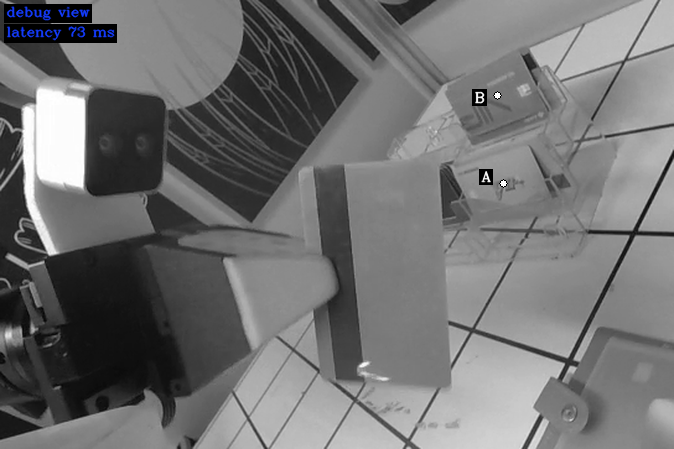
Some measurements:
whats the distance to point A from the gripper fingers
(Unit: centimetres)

32.3 cm.

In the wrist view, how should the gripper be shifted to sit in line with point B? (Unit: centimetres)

8.1 cm to the right, 0.9 cm up.

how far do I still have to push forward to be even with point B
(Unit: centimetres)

33.2 cm.

